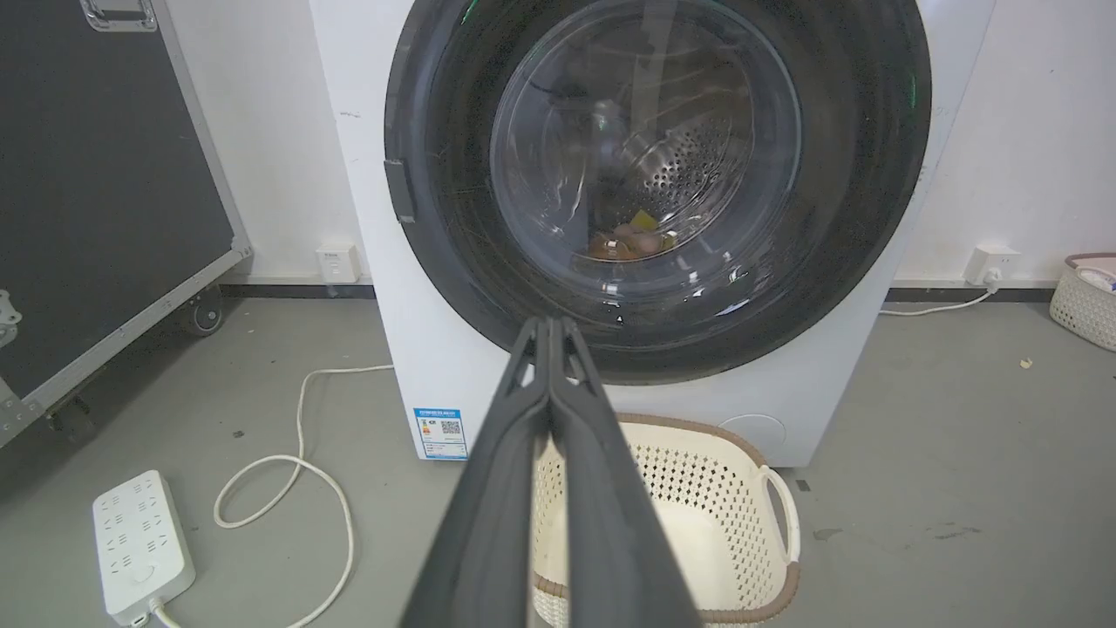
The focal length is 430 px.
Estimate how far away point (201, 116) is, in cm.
93.3
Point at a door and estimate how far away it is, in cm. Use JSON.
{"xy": [436, 261], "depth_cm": 45.9}
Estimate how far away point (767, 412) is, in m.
0.592
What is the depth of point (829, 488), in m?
0.656
